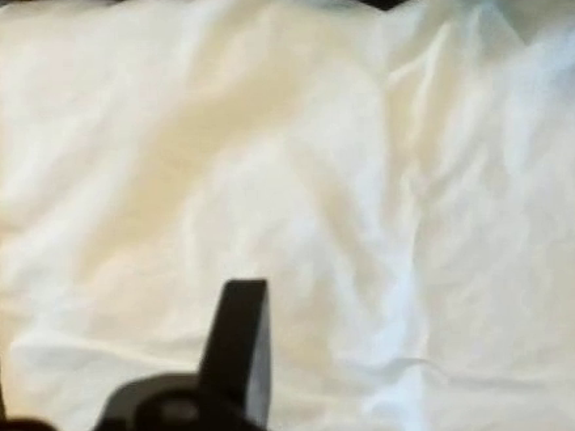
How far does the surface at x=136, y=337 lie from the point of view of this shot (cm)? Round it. About 41 centimeters from the camera.
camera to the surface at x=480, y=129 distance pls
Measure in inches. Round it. Approximately 15 inches.
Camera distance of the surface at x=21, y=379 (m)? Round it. 0.41 meters, roughly.
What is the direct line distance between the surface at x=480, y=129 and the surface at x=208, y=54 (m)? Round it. Roughly 0.11 meters.
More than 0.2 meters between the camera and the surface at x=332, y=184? Yes
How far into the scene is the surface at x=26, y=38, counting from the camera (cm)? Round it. 38 centimeters or so.
